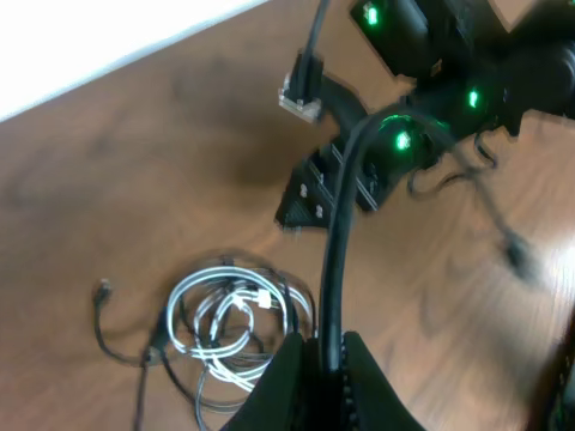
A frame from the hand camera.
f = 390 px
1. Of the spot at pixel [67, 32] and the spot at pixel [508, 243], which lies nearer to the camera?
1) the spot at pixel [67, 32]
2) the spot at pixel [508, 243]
1
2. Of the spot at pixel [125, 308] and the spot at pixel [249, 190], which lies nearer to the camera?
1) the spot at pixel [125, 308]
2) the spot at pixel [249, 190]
1
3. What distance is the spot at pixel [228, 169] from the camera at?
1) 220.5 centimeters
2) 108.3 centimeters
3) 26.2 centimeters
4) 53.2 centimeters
4
